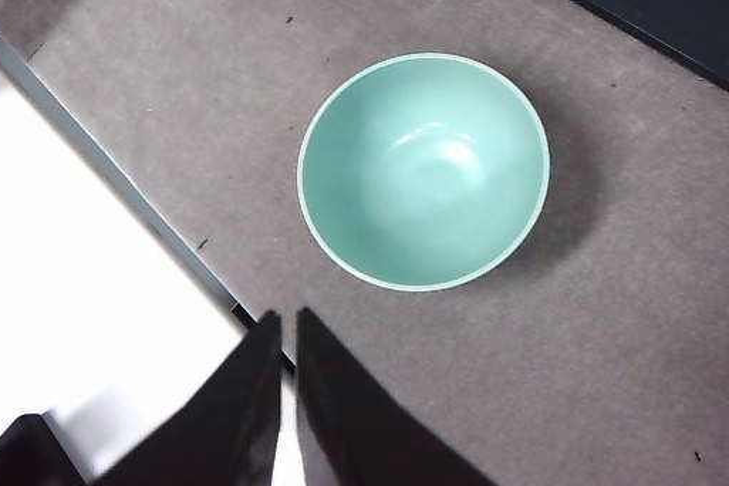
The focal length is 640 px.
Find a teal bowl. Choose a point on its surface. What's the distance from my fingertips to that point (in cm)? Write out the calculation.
Where the fingertips would meet: at (290, 330), depth ≈ 12.3 cm
Teal bowl: at (425, 171), depth ≈ 36.1 cm
Ahead = object depth − fingertip depth = 36.1 − 12.3 = 23.8 cm
Right of the fingertips ≈ 7.8 cm
Down from the fingertips ≈ -3.3 cm
Straight-line distance = √(ahead² + right² + down²) = √(23.8² + 7.8² + (-3.3)²) = 25.3 cm
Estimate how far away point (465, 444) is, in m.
0.316
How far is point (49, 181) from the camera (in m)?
0.459
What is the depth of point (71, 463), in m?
0.387
